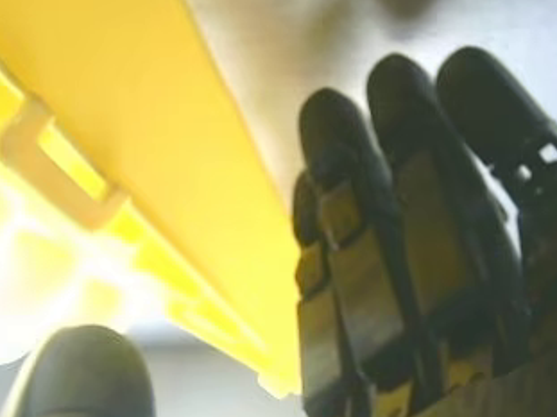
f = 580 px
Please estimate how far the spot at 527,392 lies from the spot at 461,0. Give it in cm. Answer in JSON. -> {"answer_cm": 11.4}
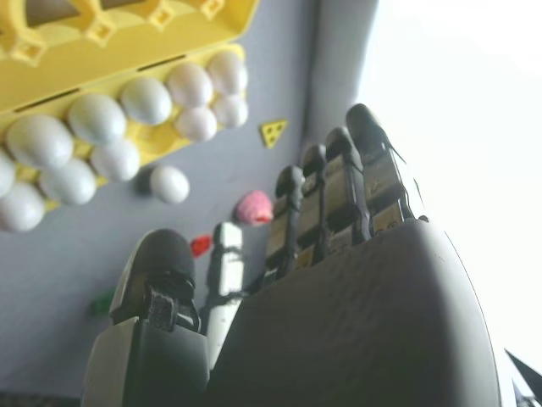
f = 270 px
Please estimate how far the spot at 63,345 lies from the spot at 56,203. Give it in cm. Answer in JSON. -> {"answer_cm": 27.4}
